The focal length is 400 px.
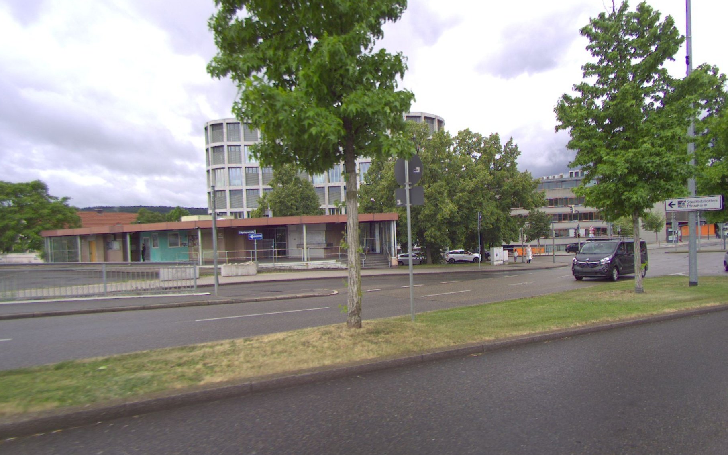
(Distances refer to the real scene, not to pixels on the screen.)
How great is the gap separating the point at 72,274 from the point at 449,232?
1027 inches

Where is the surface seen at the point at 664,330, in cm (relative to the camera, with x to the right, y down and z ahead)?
(492, 162, 642)

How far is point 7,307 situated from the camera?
9.48 meters

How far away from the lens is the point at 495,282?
57.5 ft

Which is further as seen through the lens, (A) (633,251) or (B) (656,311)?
(A) (633,251)

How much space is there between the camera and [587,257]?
20.1m

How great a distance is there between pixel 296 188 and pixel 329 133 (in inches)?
1363

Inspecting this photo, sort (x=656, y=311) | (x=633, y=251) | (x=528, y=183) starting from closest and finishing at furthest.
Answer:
1. (x=656, y=311)
2. (x=633, y=251)
3. (x=528, y=183)

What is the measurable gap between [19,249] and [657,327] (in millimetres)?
51370

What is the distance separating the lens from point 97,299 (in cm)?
1095

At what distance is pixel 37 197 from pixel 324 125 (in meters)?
50.6

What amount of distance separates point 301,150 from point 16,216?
49427 millimetres

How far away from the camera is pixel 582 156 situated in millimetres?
11254

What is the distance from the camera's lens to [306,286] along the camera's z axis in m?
15.8

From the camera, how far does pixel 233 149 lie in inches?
2644

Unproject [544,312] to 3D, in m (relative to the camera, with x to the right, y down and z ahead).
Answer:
(3.31, 1.49, 7.20)

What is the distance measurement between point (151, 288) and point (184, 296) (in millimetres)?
1416

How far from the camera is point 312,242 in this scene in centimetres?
2969

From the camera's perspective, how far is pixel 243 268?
2211cm

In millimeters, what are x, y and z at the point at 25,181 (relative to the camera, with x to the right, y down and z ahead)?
(-36182, -4714, 42508)

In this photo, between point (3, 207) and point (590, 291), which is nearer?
point (590, 291)

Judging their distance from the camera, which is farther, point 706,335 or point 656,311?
point 656,311

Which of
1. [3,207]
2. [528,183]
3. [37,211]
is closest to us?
[528,183]
